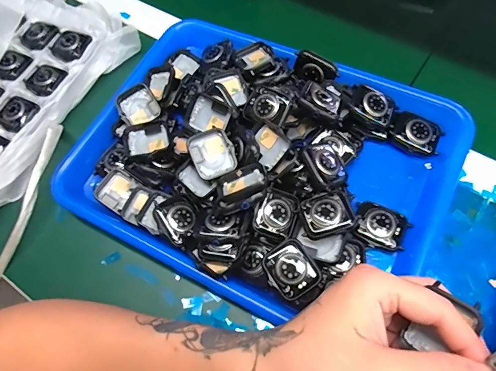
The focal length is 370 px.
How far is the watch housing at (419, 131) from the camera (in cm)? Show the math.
Opposite edges: (390, 126), (438, 142)
Physical size ≈ 4.8 cm
Size in the image = sqrt((438 - 390)^2 + (142 - 126)^2) = 51 px
Distance = focal length * physical size / size in the image = 370 * 4.8 / 51 = 34.8 cm
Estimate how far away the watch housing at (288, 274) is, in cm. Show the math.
Opposite edges: (273, 249), (307, 293)
Physical size ≈ 4.4 cm
Size in the image = sqrt((307 - 273)^2 + (293 - 249)^2) = 56 px
Distance = focal length * physical size / size in the image = 370 * 4.4 / 56 = 29.1 cm
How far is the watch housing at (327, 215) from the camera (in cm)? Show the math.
Opposite edges: (303, 221), (351, 208)
Physical size ≈ 4.1 cm
Size in the image = sqrt((351 - 303)^2 + (221 - 208)^2) = 50 px
Distance = focal length * physical size / size in the image = 370 * 4.1 / 50 = 30.3 cm
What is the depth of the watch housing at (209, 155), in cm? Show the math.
Opposite edges: (203, 132), (221, 176)
Physical size ≈ 4.3 cm
Size in the image = sqrt((221 - 203)^2 + (176 - 132)^2) = 48 px
Distance = focal length * physical size / size in the image = 370 * 4.3 / 48 = 33.1 cm
